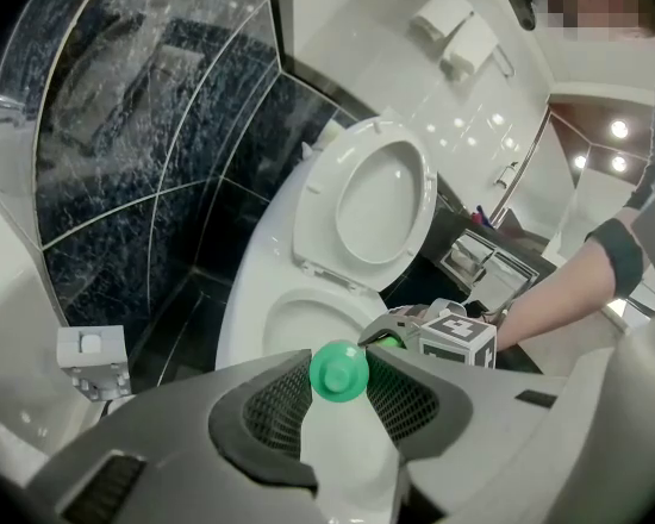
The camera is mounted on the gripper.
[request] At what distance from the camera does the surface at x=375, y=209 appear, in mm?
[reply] About 439mm
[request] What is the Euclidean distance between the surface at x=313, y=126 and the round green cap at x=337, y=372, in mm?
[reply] About 654mm
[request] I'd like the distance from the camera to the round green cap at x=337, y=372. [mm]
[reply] About 96mm
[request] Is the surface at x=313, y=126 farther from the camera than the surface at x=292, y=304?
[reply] Yes
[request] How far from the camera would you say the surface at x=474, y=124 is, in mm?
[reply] About 527mm
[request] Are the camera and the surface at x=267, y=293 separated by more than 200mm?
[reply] Yes
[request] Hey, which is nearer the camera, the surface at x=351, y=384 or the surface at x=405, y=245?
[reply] The surface at x=351, y=384
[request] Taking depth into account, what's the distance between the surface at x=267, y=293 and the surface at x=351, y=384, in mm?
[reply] About 233mm
